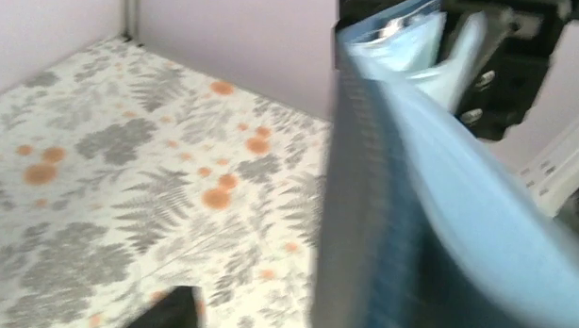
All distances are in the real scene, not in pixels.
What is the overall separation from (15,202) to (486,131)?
551 millimetres

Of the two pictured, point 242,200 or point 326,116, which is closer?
point 242,200

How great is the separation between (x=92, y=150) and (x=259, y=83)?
394 mm

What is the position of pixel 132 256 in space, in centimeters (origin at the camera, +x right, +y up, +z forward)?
(-19.3, -11.4, 50.7)

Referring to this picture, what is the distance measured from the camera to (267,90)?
90.2cm

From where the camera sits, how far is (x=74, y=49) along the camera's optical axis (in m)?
0.781

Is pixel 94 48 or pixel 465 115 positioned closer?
pixel 465 115

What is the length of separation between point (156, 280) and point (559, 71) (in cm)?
74.3

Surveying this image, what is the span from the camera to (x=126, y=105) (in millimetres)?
708

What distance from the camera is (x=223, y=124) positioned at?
733 millimetres

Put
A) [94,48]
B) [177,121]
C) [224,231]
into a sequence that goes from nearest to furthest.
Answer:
[224,231], [177,121], [94,48]

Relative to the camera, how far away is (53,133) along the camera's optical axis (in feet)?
2.031

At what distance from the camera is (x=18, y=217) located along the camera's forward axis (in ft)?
1.665

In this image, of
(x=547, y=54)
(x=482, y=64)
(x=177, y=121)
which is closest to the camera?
(x=482, y=64)

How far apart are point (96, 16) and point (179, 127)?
0.312 m

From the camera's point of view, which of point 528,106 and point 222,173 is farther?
point 222,173

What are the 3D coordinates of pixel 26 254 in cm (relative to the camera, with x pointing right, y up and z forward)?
(-30.3, -10.4, 47.6)

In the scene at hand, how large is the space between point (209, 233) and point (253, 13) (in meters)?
0.469

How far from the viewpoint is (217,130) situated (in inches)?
28.25

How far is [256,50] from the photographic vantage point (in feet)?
2.800

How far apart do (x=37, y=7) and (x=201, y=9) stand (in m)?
0.294

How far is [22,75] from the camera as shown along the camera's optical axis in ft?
2.240

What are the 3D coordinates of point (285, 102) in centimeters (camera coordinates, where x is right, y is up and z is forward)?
(-0.8, 13.6, 90.2)
